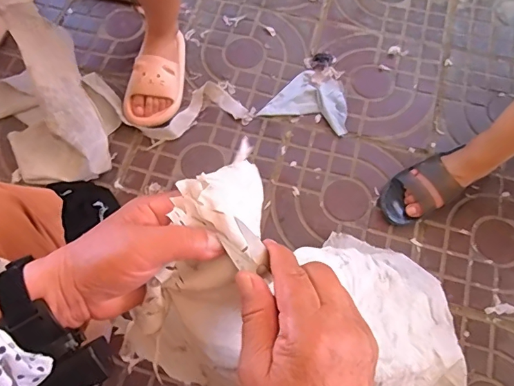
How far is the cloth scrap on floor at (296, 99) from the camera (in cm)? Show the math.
Endpoints: (258, 111), (347, 133)
Real span: about 20.9 cm
Span in the image = sqrt((347 - 258)^2 + (133 - 111)^2) = 92 px
Focal length: about 430 px
Depth = focal length * real span / span in the image = 430 * 20.9 / 92 = 97.7 cm
